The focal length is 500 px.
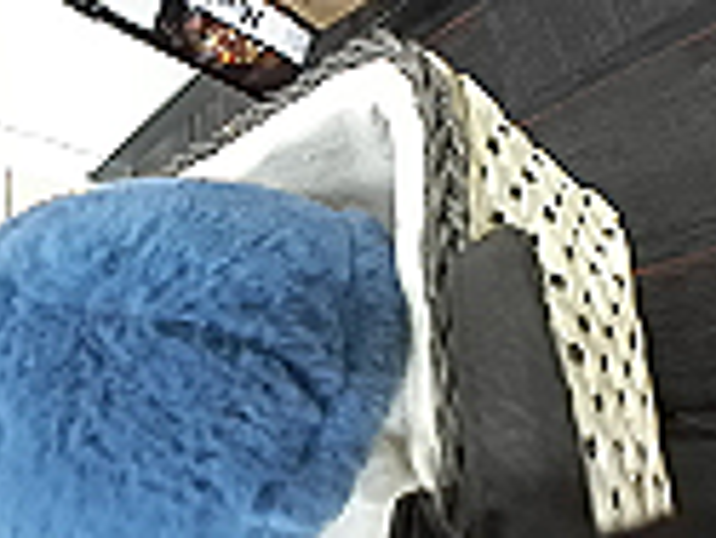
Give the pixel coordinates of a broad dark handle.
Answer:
(495, 386)

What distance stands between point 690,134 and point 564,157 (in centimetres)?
18.4

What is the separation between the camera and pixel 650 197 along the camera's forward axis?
2.385ft

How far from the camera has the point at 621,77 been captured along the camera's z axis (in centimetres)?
78.9

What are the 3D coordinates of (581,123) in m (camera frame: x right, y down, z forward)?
(0.375, -0.245, 0.821)

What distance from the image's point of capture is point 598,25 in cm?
83.2

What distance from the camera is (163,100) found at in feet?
5.545

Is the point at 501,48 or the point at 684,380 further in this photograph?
the point at 501,48

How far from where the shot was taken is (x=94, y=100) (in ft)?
5.343

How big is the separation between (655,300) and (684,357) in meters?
0.087

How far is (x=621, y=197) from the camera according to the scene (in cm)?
75.4

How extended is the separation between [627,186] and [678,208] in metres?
0.083

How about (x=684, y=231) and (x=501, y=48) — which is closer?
(x=684, y=231)

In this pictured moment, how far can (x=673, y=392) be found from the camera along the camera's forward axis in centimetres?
66.1

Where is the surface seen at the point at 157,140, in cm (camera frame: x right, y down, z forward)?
(-72.6, -46.9, 185.4)

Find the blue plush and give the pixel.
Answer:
(157, 374)

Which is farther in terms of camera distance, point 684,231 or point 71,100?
point 71,100

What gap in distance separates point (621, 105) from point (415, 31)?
514 mm

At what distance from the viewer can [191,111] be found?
176.4cm
